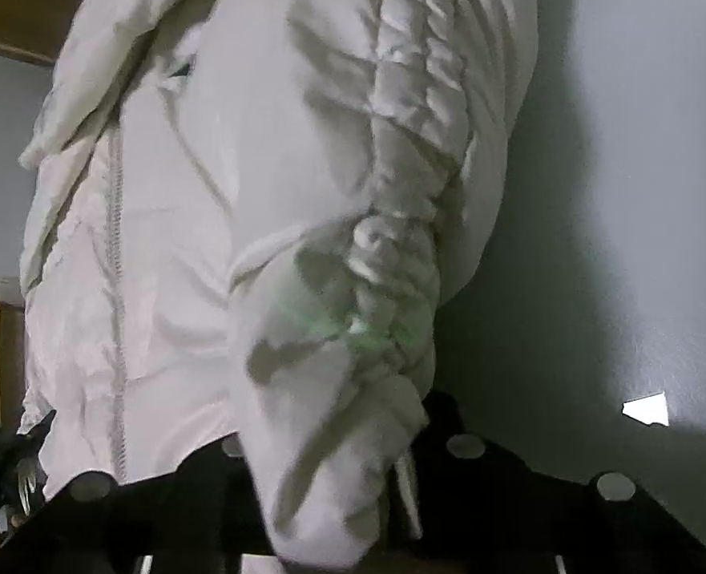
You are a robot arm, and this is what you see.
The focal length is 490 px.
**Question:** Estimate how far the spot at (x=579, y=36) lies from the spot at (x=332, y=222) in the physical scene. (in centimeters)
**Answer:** About 7.8 cm.

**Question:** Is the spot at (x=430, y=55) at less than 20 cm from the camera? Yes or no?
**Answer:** Yes.

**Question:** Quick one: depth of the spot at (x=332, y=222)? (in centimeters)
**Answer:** About 8.6 cm.

